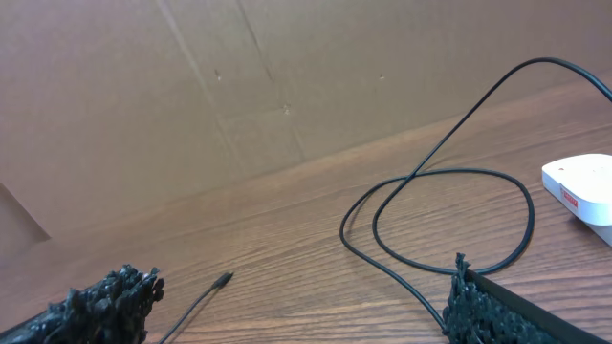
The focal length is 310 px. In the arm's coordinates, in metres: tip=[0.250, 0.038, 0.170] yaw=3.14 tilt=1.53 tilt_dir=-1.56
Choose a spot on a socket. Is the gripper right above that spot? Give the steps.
Socket: at (583, 186)
Spot straight below the gripper: below the image
Error right in the image ≈ 0.198 m
Error up in the image ≈ 0.156 m
Image right, in the arm's axes = (cos(yaw), sin(yaw)) = (cos(3.14), sin(3.14)) = (-1.000, 0.002)
Image up, in the arm's axes = (-sin(yaw), cos(yaw)) = (-0.002, -1.000)
Move = error right × image right + error up × image up = 0.198 × (-1.000, 0.002) + 0.156 × (-0.002, -1.000) = (-0.198, -0.156) m
Goal = tip + move = (0.250, 0.038) + (-0.198, -0.156) = (0.052, -0.118) m
Length of the move = √((-0.198)² + (-0.156)²) = 0.252 m
Lined up (within 0.02 m)? 0.252 ≥ 0.02, so no
